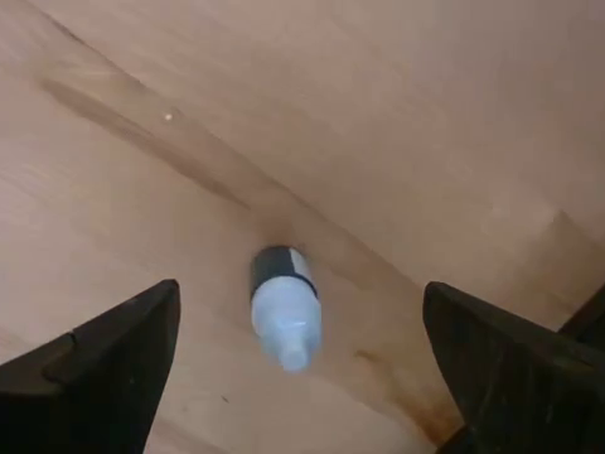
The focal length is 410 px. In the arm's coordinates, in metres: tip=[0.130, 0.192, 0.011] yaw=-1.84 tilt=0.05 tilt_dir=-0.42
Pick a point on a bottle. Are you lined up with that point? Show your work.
Bottle: at (286, 308)
Where the gripper would land: (310, 298)
Gap right in the image ≈ -0.007 m
Gap up in the image ≈ 0.001 m
Image right, in the arm's axes = (cos(yaw), sin(yaw)) = (cos(-1.84), sin(-1.84)) = (-0.266, -0.964)
Image up, in the arm's axes = (-sin(yaw), cos(yaw)) = (0.964, -0.266)
Move = gap right × image right + gap up × image up = -0.007 × (-0.266, -0.964) + 0.001 × (0.964, -0.266) = (0.003, 0.006) m
New position = tip + move = (0.130, 0.192) + (0.003, 0.006) = (0.133, 0.198) m
Distance to move = √(0.003² + 0.006²) = 0.007 m
Lined up (within 0.02 m)? 0.007 < 0.02, so yes
